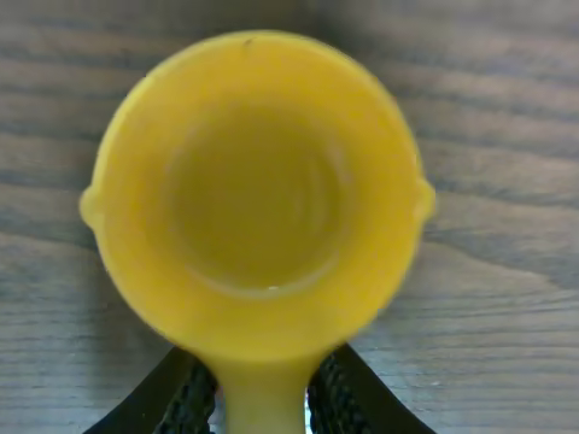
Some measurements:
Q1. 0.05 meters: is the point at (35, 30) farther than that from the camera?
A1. yes

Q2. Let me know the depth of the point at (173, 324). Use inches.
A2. 3.3 inches

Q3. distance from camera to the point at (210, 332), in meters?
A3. 0.087 meters

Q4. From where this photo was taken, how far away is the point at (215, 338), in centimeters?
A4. 8.7 centimeters

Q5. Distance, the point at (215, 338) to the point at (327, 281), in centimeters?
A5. 3.0 centimeters

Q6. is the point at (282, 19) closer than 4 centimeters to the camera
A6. no

